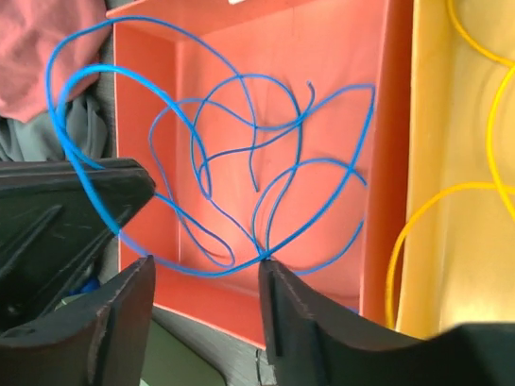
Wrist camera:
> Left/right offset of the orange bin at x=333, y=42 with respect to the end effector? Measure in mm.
70 mm right, approximately.
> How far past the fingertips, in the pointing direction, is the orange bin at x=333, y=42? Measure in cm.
Roughly 13.1 cm.
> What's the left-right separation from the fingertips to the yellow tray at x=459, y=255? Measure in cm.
Should be 12.2 cm right.
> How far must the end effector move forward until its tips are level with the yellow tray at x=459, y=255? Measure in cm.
2.0 cm.
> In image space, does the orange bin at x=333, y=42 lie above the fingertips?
Yes.
